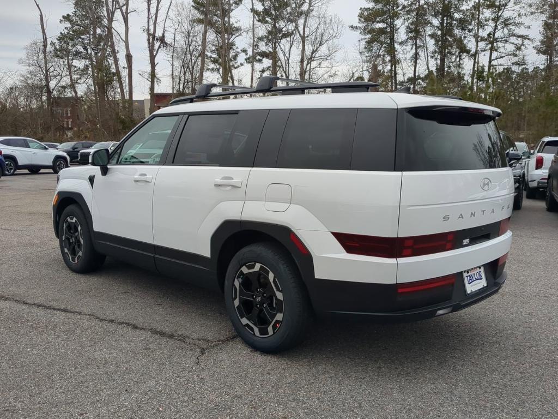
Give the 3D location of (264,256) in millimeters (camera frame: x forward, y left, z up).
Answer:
(3375, 105, -329)

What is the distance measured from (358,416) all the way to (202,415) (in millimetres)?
879

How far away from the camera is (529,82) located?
1114 inches

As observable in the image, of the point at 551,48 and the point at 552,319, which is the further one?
the point at 551,48

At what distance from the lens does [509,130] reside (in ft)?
86.7

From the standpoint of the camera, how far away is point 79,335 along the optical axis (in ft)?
12.5

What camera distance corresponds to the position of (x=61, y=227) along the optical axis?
18.7 feet

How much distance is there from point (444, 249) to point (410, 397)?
93cm

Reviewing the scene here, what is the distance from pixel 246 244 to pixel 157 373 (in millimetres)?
1109

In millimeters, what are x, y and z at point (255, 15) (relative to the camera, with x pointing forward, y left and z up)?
(35844, 1757, 14361)

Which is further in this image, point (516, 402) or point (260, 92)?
point (260, 92)

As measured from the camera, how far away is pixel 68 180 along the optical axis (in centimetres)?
557

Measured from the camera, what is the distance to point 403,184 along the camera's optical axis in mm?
2869

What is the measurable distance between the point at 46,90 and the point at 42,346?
5225 cm

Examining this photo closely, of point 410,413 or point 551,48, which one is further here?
point 551,48

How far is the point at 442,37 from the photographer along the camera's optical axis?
37938 mm

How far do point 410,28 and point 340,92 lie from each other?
128ft

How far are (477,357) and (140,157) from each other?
3.39 meters

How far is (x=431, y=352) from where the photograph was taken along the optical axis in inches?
141

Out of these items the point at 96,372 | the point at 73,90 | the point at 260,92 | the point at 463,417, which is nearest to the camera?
the point at 463,417

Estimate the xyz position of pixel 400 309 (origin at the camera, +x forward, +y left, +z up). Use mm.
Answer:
(2982, -748, -613)

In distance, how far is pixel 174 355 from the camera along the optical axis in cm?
347

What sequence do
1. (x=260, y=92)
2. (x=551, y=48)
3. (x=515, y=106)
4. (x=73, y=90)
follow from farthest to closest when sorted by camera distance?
(x=73, y=90), (x=551, y=48), (x=515, y=106), (x=260, y=92)
